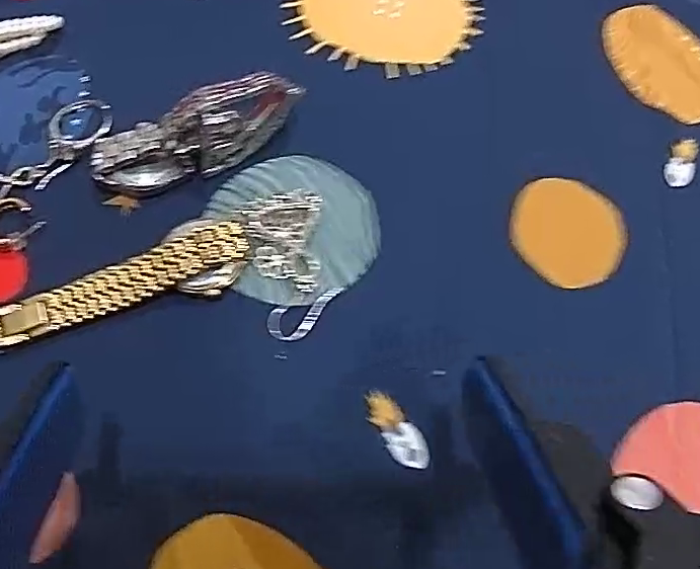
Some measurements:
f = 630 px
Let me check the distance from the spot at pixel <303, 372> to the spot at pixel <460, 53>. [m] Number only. 0.120
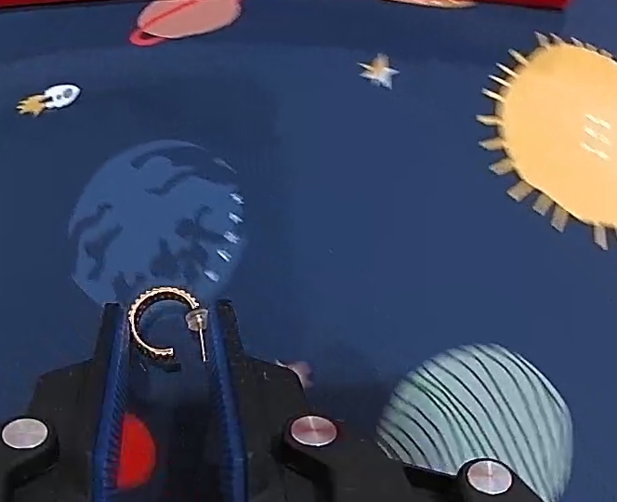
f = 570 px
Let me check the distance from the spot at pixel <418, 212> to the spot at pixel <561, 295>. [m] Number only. 0.046
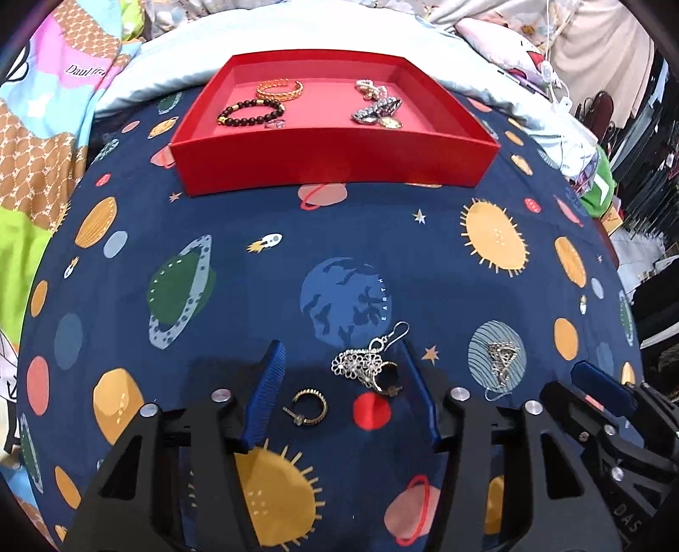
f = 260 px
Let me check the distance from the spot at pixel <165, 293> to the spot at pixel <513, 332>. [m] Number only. 0.222
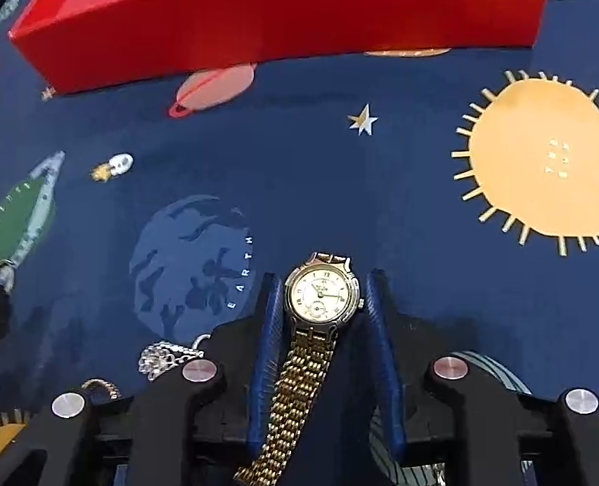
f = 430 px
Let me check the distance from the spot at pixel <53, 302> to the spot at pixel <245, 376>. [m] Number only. 0.116
